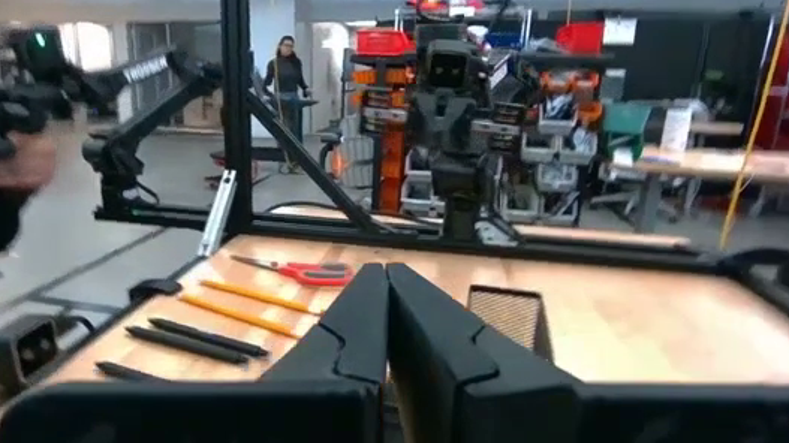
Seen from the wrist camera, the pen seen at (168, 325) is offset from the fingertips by 7.2 inches to the left.
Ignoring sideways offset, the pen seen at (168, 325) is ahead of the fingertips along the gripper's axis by 12.9 inches.
